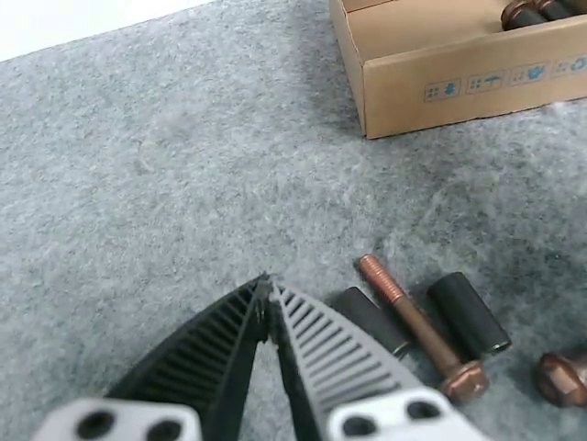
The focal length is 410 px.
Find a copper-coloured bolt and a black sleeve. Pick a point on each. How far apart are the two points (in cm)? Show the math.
Copper-coloured bolt: pixel (417, 329), depth ≈ 17.1 cm
Black sleeve: pixel (371, 319), depth ≈ 17.2 cm
Offset across the image ≈ 1.9 cm
Depth offset = 17.2 - 17.1 = 0.1 cm
Total distance = √(offset across the image² + depth offset²) = √(1.9² + 0.1²) = 1.9 cm
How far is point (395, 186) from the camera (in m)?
0.223
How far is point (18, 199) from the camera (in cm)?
28.3
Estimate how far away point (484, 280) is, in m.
0.185
